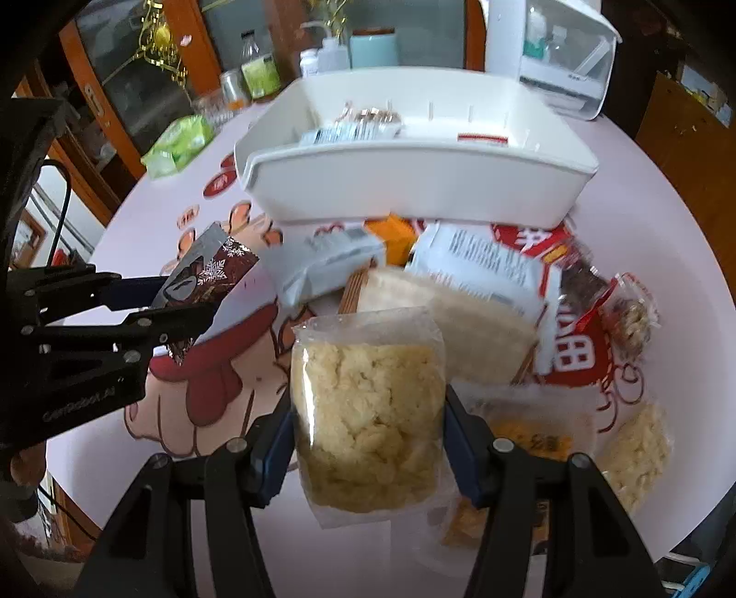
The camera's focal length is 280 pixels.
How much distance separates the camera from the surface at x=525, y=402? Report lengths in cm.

around 13 cm

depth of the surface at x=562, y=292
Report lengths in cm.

around 18 cm

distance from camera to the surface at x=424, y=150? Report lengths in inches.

around 6 in

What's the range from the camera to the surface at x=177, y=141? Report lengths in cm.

around 35 cm

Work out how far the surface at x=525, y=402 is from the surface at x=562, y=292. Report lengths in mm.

around 102 mm

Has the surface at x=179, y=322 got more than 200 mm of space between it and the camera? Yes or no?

no

